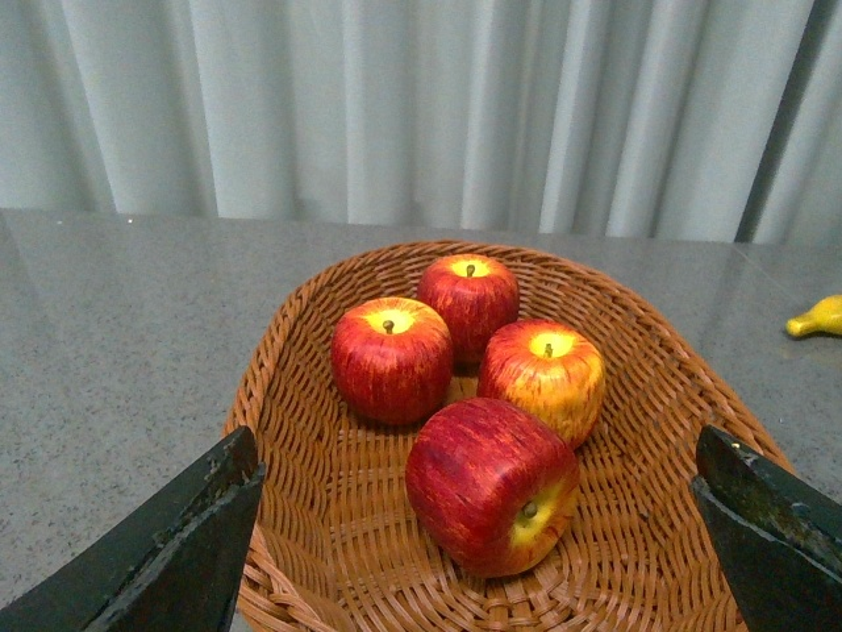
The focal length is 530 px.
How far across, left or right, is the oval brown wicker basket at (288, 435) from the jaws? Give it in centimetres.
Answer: 7.4 to the left
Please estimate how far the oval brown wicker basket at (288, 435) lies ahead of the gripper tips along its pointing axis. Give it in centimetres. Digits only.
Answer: 12.0
